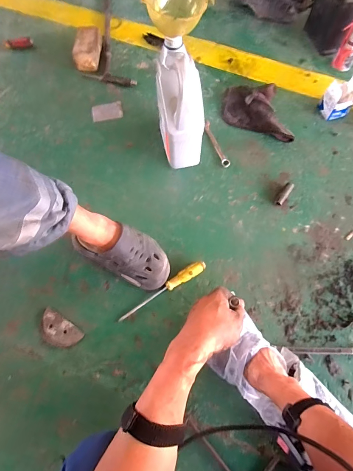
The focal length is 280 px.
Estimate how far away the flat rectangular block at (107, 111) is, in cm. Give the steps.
Endpoints: (91, 115), (122, 109)
Real span ~ 10.5 cm
Apparent span = sqrt((122 - 91)**2 + (115 - 109)**2) = 32 px
Depth = focal length * real span / apparent span = 280 * 10.5 / 32 = 91.9 cm
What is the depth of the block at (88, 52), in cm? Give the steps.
Endpoints: (91, 26), (82, 72)
Real span ~ 16.6 cm
Apparent span = sqrt((91 - 82)**2 + (72 - 26)**2) = 47 px
Depth = focal length * real span / apparent span = 280 * 16.6 / 47 = 98.9 cm
